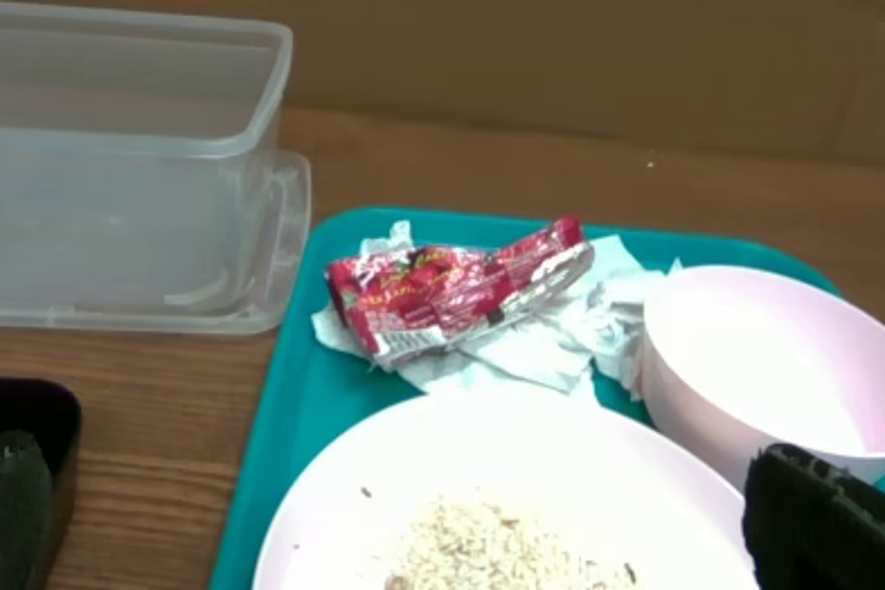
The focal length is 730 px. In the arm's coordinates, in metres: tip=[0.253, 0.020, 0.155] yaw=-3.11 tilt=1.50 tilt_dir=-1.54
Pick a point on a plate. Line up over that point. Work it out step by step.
Plate: pixel (399, 561)
Going straight down, the gripper lands: below the image
Offset right in the image ≈ 0.015 m
Offset up in the image ≈ 0.097 m
Image right, in the arm's axes = (cos(yaw), sin(yaw)) = (cos(-3.11), sin(-3.11)) = (-1.000, -0.032)
Image up, in the arm's axes = (-sin(yaw), cos(yaw)) = (0.032, -1.000)
Move = offset right × image right + offset up × image up = 0.015 × (-1.000, -0.032) + 0.097 × (0.032, -1.000) = (-0.012, -0.097) m
Goal = tip + move = (0.253, 0.020) + (-0.012, -0.097) = (0.241, -0.077) m
Length of the move = √((-0.012)² + (-0.097)²) = 0.098 m
Lined up before the move (within 0.02 m)? 0.098 ≥ 0.02, so no
